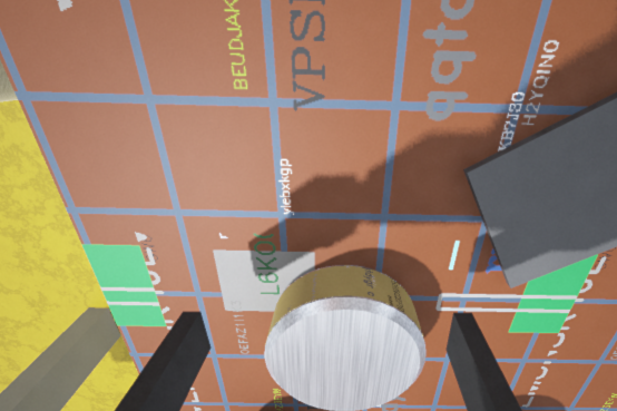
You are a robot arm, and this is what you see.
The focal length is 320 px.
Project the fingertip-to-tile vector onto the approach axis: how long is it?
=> ~3.9 cm
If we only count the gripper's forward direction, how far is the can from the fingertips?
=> ~0.8 cm
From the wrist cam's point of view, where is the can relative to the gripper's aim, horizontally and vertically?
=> 0.8 cm to the right and 1.3 cm down
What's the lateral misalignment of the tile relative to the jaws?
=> 11.4 cm to the right
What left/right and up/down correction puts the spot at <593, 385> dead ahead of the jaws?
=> 18.6 cm to the right and 9.6 cm down
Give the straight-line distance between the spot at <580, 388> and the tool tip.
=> ~20.9 cm
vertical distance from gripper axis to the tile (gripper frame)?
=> 5.4 cm up
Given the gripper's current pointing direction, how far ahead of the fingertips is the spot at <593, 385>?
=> ~4.9 cm
